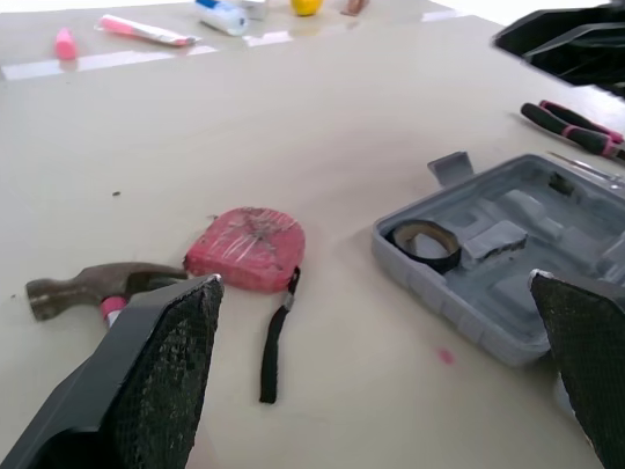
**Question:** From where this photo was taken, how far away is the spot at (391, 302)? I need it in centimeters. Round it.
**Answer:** 24 centimeters

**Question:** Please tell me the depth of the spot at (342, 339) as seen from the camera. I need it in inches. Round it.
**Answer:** 8 inches

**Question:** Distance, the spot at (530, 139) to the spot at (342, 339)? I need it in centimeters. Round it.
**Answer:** 32 centimeters

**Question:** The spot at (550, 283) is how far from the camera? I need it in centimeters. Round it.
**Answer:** 9 centimeters

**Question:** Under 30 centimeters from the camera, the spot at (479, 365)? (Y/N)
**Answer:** Y

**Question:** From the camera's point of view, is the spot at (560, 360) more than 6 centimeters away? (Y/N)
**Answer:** Y

